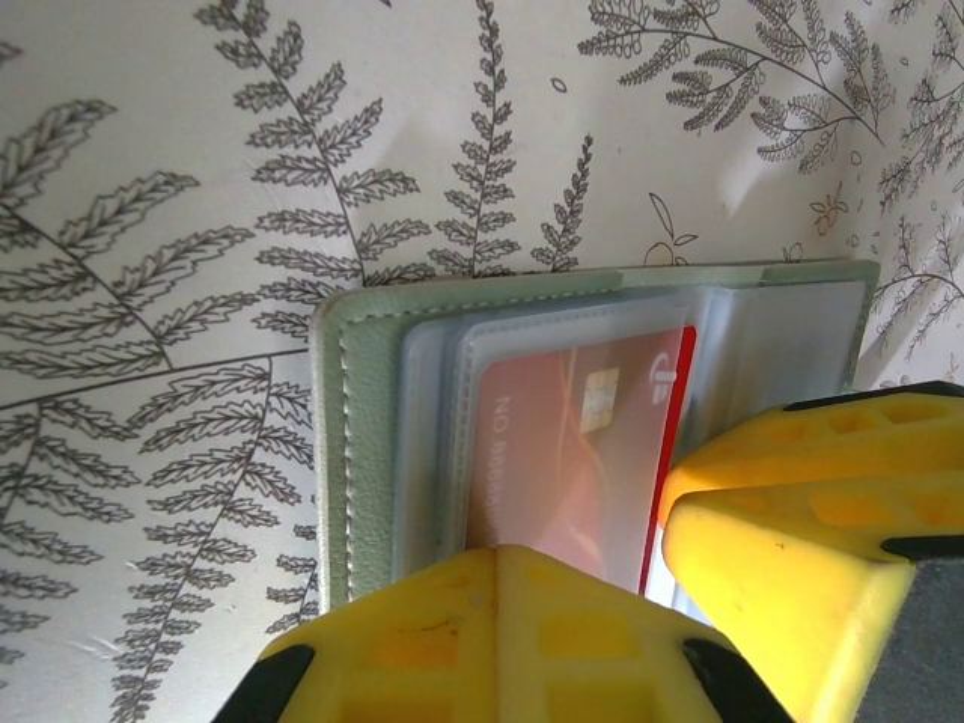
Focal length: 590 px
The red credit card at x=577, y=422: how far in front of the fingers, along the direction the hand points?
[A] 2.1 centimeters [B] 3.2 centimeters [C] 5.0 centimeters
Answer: [A]
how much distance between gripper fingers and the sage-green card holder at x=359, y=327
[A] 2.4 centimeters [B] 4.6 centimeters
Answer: [B]
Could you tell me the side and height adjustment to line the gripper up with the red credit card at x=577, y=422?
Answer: 1.4 centimeters right, then 1.6 centimeters up
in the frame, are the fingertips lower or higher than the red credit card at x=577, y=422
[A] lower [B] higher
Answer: [A]
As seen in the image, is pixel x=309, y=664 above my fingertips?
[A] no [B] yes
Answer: [A]
